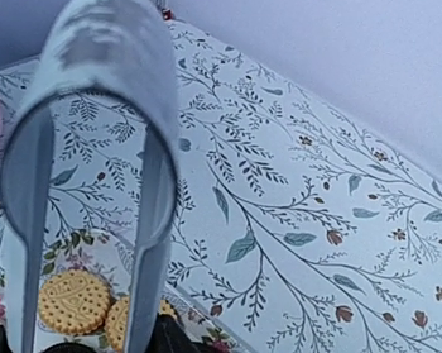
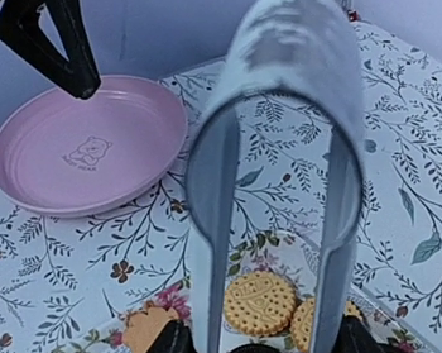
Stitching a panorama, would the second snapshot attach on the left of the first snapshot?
yes
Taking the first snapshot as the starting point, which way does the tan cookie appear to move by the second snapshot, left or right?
right
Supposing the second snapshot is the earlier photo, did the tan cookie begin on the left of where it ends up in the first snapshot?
no
